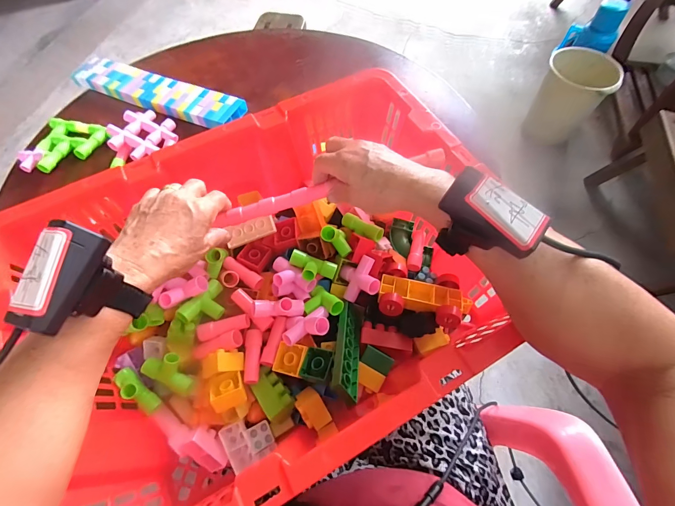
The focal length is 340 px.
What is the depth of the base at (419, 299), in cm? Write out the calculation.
Edges: (379, 290), (468, 313)
True size ≈ 11.0 cm
Size in pixels = √((468 − 379)² + (313 − 290)²) = 92 px
Distance = focal length × true size / size in pixels = 340 × 11.0 / 92 = 40.7 cm
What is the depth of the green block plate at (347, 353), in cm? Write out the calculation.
Edges: (349, 304), (344, 400)
True size ≈ 10.5 cm
Size in pixels = √((349 − 344)² + (400 − 304)²) = 96 px
Distance = focal length × true size / size in pixels = 340 × 10.5 / 96 = 37.2 cm
